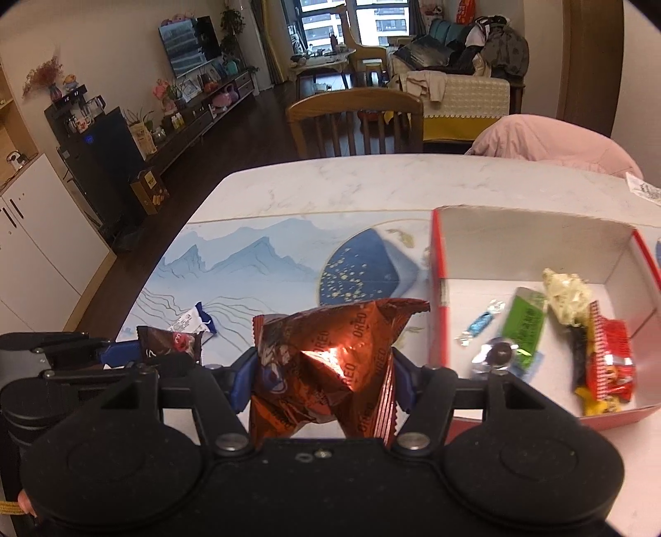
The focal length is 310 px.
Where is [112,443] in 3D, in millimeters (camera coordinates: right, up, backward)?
(-44, -34, -46)

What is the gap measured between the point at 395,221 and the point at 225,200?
1.112 ft

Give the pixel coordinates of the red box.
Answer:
[438, 289]

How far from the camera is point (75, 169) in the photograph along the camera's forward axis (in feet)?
5.017

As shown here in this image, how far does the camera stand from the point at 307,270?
0.418 m

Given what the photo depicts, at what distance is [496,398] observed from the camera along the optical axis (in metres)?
0.070

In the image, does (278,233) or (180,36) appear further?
(180,36)

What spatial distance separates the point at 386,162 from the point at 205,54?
386.9 cm

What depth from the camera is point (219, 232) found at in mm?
515

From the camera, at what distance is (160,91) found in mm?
2318

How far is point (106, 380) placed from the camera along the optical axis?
0.431ft

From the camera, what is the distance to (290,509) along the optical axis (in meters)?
0.040

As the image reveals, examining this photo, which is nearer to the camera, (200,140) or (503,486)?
(503,486)

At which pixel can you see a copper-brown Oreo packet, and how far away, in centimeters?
(331,364), 11.1 centimeters

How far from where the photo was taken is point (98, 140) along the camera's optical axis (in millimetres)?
1538

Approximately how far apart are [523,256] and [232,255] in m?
0.410

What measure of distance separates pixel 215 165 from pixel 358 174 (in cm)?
227.5

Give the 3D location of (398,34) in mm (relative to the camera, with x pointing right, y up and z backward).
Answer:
(1075, 3597, -3327)

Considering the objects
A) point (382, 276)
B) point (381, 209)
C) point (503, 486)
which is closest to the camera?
point (503, 486)
